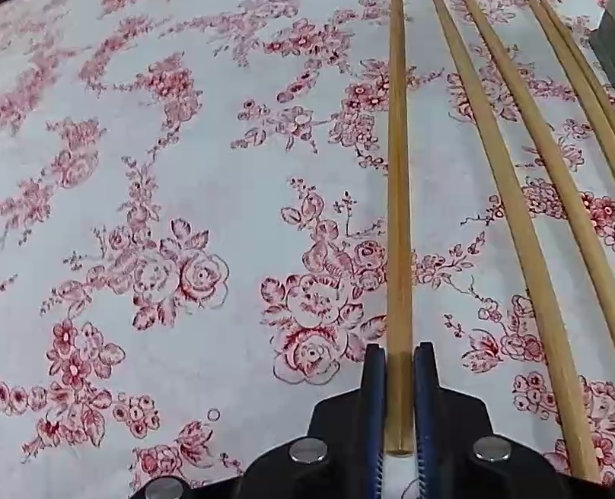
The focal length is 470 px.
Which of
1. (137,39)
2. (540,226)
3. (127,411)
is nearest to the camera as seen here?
(127,411)

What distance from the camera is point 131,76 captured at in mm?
217

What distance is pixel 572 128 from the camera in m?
0.17

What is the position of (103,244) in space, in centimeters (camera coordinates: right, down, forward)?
(-7.6, -0.2, 16.3)

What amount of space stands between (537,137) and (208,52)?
0.528 ft

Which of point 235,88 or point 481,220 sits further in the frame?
point 235,88

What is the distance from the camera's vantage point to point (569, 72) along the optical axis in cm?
19.1

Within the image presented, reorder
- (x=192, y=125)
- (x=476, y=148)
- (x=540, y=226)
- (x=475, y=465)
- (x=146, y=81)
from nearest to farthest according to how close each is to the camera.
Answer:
(x=475, y=465) < (x=540, y=226) < (x=476, y=148) < (x=192, y=125) < (x=146, y=81)

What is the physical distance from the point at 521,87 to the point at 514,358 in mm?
124

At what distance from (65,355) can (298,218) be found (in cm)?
9.4

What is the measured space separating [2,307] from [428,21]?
0.24 meters

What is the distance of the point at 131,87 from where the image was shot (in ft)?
0.69

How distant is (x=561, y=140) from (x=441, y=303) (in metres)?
0.10

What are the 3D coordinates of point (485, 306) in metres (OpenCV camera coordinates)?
(0.054, 0.018, 0.136)

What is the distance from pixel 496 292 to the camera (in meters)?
0.14

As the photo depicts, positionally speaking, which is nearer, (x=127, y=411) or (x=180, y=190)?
(x=127, y=411)

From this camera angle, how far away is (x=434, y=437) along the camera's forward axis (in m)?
0.08

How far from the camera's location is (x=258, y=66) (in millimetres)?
208

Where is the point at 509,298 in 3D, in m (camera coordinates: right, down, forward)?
(0.063, 0.016, 0.137)

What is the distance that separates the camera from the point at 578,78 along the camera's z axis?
189 mm

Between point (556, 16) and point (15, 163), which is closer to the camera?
point (15, 163)

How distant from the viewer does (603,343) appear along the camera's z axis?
0.12m

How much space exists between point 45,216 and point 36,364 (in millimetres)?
63
